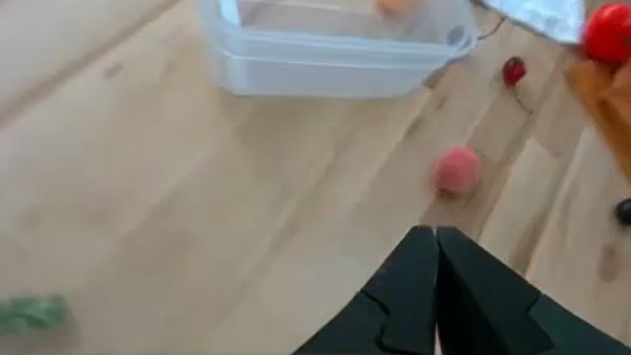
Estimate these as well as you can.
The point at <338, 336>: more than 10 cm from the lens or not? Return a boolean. false
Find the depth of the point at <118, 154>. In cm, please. Around 32.0 cm.
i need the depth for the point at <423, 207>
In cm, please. Looks like 36.3 cm.
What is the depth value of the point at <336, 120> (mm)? Close to 371 mm.
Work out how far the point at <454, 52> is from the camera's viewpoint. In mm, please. 310 mm or so.
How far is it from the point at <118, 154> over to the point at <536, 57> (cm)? 36.3 cm
